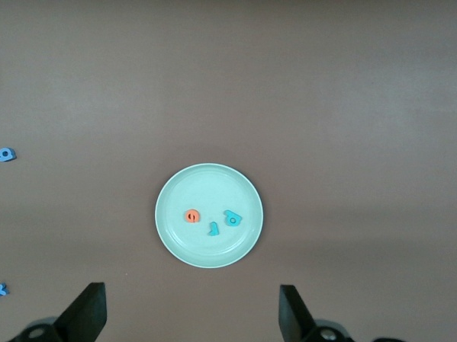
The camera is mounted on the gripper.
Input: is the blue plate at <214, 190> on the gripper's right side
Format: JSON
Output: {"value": true}
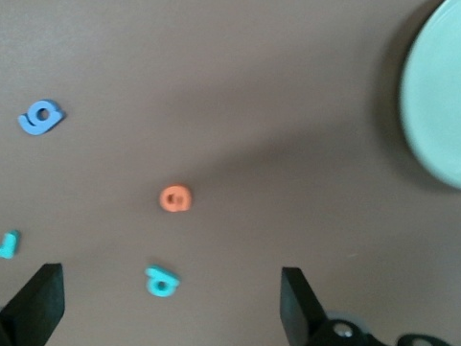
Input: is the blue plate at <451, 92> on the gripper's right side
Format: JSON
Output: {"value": true}
